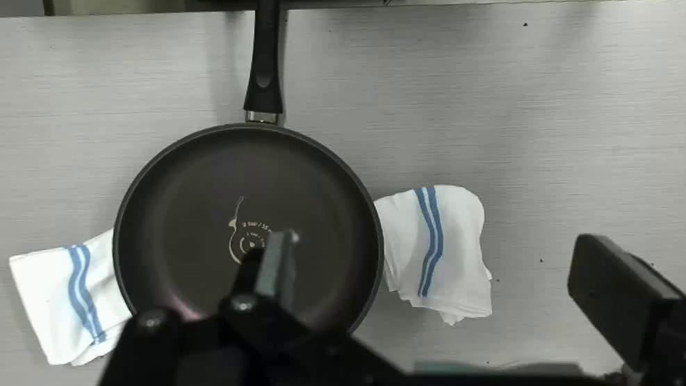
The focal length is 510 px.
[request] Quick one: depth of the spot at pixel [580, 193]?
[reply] around 65.4 centimetres
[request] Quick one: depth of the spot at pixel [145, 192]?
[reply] around 60.3 centimetres
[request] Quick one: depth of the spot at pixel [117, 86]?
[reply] around 60.4 centimetres
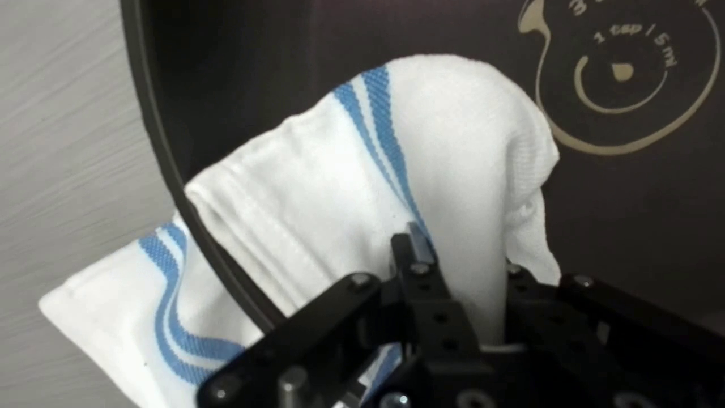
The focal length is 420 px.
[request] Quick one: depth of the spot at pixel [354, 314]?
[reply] around 10.8 centimetres
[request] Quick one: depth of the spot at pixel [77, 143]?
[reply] around 24.0 centimetres
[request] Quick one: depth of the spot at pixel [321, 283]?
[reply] around 17.3 centimetres
